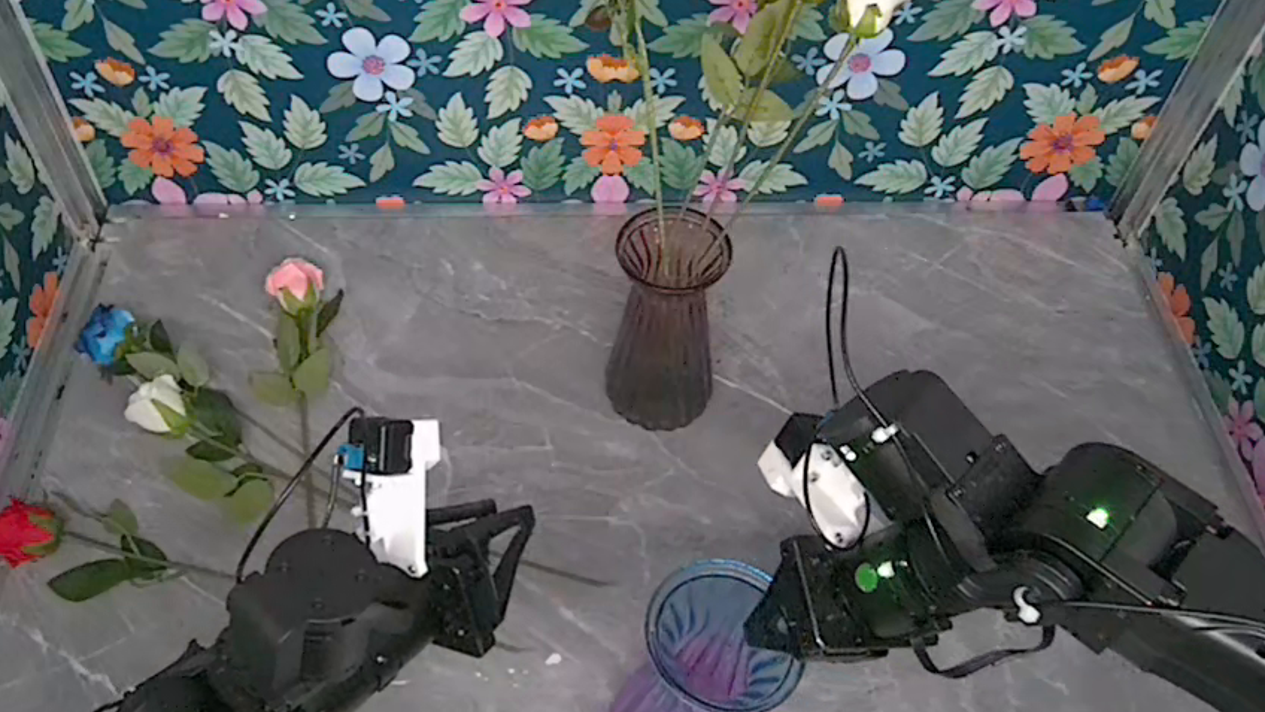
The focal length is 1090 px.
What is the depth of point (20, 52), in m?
1.071
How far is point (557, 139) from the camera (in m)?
1.188
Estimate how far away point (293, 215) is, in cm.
123.9
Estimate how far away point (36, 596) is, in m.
0.942
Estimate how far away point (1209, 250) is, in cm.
113.7
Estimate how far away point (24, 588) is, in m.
0.945
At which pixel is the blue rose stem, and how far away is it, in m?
(109, 338), 1.058 m
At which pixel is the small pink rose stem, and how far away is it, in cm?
(302, 373), 106.6 cm
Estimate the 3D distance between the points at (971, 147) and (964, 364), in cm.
26.1
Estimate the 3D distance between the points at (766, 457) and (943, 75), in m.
0.611
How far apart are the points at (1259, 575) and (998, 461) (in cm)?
11.8
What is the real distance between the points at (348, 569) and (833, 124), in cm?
82.0
